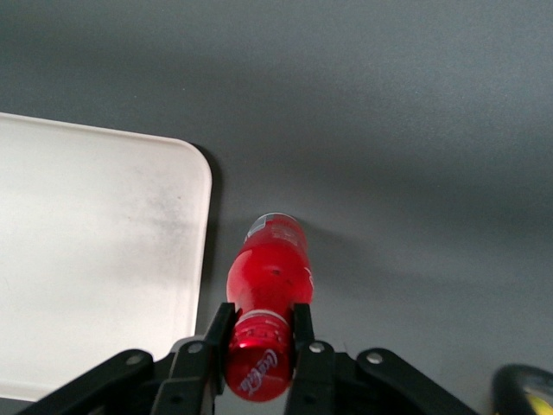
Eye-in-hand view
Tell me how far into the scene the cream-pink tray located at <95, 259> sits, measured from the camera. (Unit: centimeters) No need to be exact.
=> 31 cm.
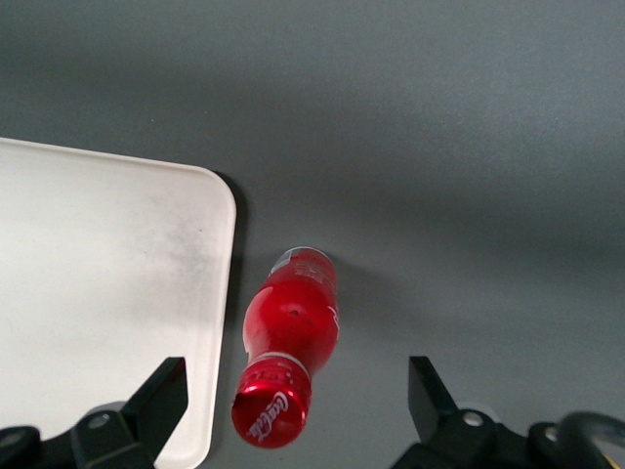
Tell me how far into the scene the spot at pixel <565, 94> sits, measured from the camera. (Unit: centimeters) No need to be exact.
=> 29 cm.
